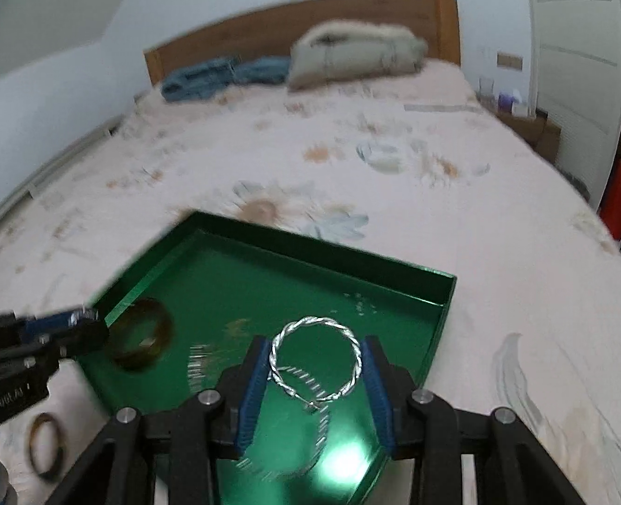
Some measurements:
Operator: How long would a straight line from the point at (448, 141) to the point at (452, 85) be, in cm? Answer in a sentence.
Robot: I'd say 58.7 centimetres.
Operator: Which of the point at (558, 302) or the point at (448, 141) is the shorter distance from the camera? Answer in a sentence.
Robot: The point at (558, 302) is the nearer one.
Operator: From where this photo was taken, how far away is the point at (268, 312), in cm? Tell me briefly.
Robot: 23.4 centimetres, roughly.
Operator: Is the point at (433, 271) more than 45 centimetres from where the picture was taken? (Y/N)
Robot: N
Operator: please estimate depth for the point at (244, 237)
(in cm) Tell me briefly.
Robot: Roughly 30.4 centimetres from the viewpoint.
